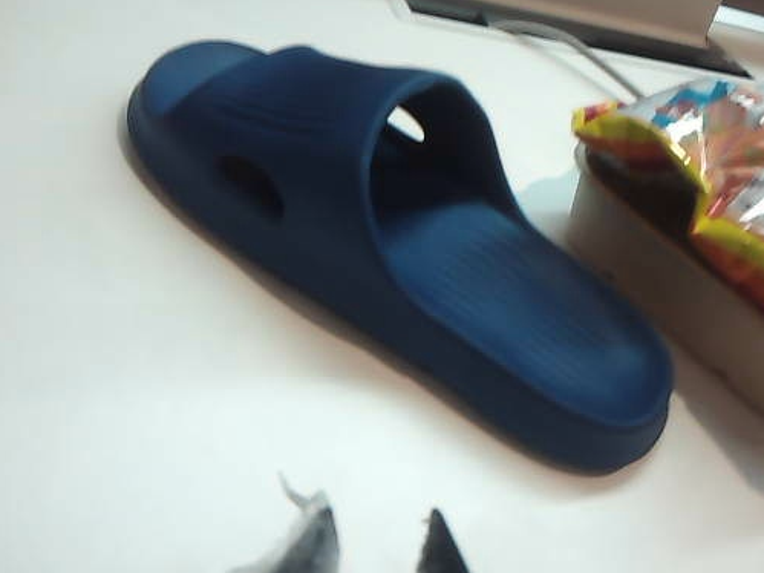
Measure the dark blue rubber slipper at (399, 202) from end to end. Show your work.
Physical size ≈ 26.6 cm
Edge pixels: (176, 50), (669, 386)
Apparent size = √((669 - 176)² + (386 - 50)²) = 597 px
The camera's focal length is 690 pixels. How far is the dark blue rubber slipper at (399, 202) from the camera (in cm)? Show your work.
Depth = focal length · physical size / apparent size = 690 · 26.6 / 597 = 30.7 cm
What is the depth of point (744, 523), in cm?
26.9
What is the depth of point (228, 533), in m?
0.202
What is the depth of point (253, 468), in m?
0.220
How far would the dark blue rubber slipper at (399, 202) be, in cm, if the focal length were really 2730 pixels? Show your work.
Depth = focal length · physical size / apparent size = 2730 · 26.6 / 597 = 121.6 cm
